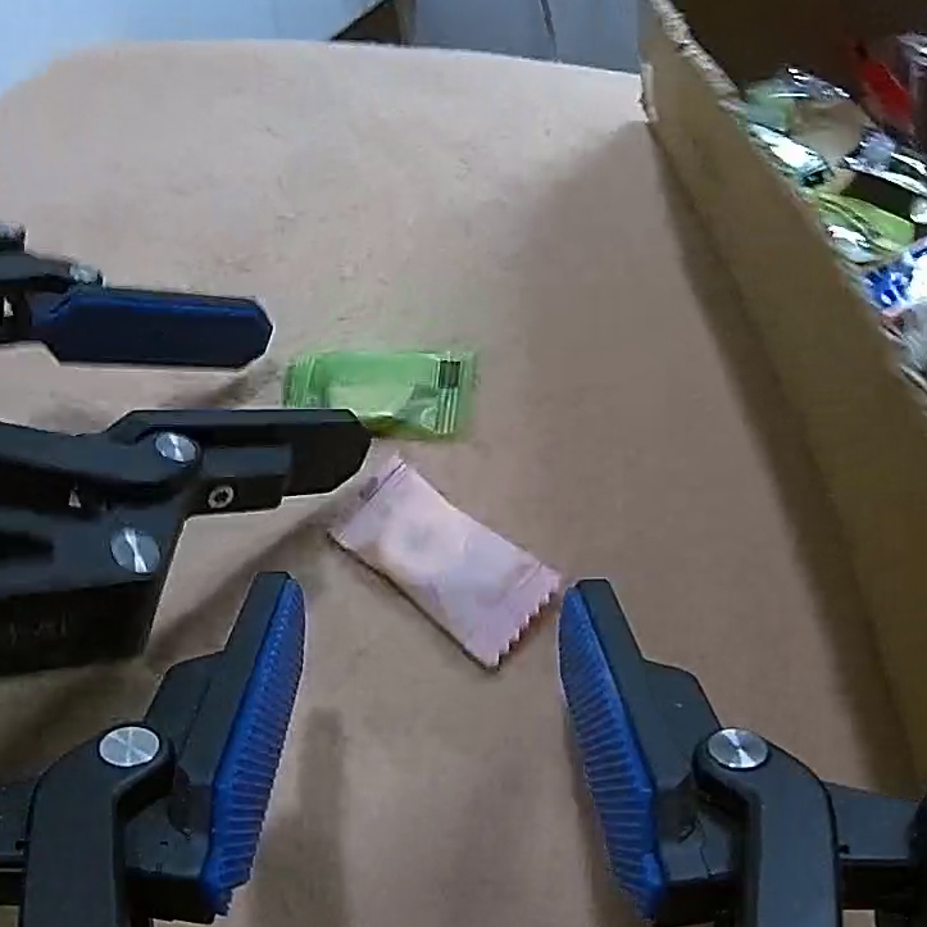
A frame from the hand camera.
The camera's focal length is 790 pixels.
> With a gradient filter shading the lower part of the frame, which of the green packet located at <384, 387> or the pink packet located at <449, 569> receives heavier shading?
the pink packet
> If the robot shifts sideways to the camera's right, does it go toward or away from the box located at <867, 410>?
toward
